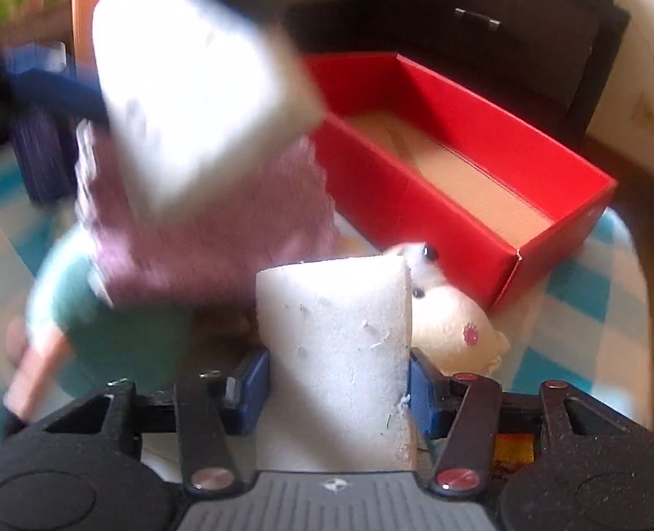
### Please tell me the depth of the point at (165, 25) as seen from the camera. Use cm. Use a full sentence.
Looking through the camera, the point at (165, 25) is about 9.6 cm away.

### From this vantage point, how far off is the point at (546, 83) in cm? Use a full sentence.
The camera depth at the point at (546, 83) is 65.5 cm.

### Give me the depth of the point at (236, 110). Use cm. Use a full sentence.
The point at (236, 110) appears at a camera distance of 9.1 cm.

